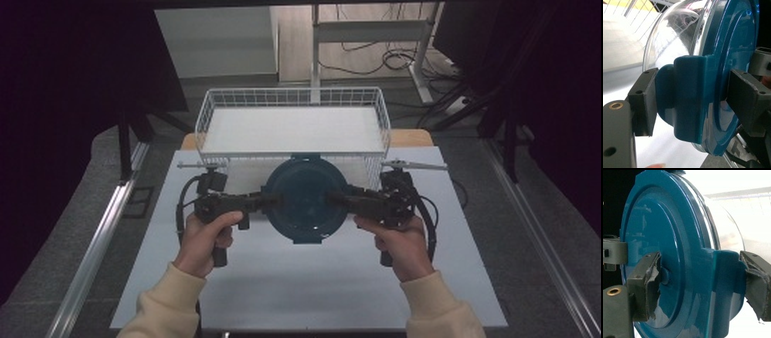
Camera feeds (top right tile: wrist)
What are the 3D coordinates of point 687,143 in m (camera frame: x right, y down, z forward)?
(0.001, 0.147, 0.372)

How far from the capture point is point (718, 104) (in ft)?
0.36

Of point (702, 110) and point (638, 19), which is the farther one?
point (638, 19)

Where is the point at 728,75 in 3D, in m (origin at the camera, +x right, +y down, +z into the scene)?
(0.032, -0.007, 0.118)

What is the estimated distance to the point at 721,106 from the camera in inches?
4.89

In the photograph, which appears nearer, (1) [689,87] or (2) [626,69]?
(1) [689,87]

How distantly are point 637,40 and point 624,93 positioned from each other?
169 mm

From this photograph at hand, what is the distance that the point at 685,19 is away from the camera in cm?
12.6

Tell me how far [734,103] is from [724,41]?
0.142 feet

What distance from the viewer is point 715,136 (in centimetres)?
13.1

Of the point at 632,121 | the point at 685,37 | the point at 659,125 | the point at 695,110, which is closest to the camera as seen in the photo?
the point at 632,121

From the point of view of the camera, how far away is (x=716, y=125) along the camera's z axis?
0.13 m

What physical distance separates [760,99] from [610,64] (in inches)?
12.49

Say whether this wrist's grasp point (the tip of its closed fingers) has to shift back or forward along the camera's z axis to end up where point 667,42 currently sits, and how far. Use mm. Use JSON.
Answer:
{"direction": "forward", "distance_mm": 28}

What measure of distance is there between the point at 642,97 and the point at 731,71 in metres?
0.07

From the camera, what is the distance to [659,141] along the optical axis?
12.71 inches

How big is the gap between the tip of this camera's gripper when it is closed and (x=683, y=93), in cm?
1.7

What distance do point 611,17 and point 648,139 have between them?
0.32 m

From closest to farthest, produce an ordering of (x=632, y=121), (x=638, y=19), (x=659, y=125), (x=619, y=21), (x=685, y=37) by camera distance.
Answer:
1. (x=632, y=121)
2. (x=685, y=37)
3. (x=659, y=125)
4. (x=619, y=21)
5. (x=638, y=19)

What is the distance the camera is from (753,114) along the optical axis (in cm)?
8.3

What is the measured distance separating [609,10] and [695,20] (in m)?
0.39

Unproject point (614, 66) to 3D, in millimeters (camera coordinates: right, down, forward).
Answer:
(-156, -37, 323)

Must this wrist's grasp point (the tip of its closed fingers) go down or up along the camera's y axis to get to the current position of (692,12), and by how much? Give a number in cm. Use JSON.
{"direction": "up", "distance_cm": 5.3}

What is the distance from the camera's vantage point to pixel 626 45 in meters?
0.38

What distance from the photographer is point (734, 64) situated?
0.14 m

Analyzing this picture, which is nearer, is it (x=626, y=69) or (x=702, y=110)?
(x=702, y=110)

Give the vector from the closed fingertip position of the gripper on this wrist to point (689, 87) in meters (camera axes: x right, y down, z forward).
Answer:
(-0.001, 0.007, -0.014)
